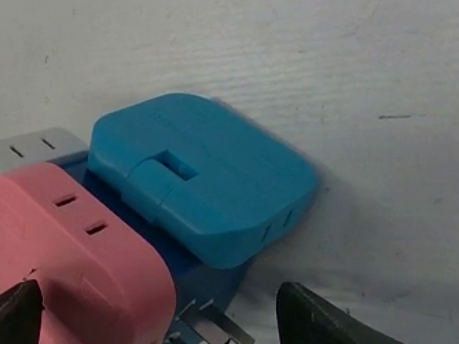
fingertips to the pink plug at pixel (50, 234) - 1.3in
